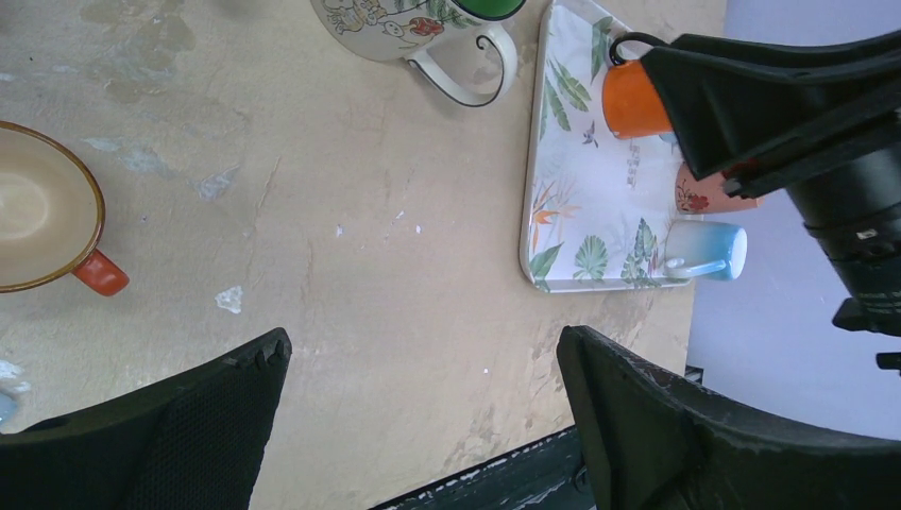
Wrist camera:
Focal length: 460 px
> Suppose the picture is shown in a mirror. Does the leaf-print tray at (598,215) then appear on the right?
No.
> If the camera pans left, does the leaf-print tray at (598,215) leave the frame earlier or later than whatever is at the centre right now?
Earlier.
> Would tapping the handle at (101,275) from the left move it closer to the middle of the image?
Yes.
> To bring the handle and the gripper together by moving only the gripper, which way should it go in the camera view: right or left?
Left.
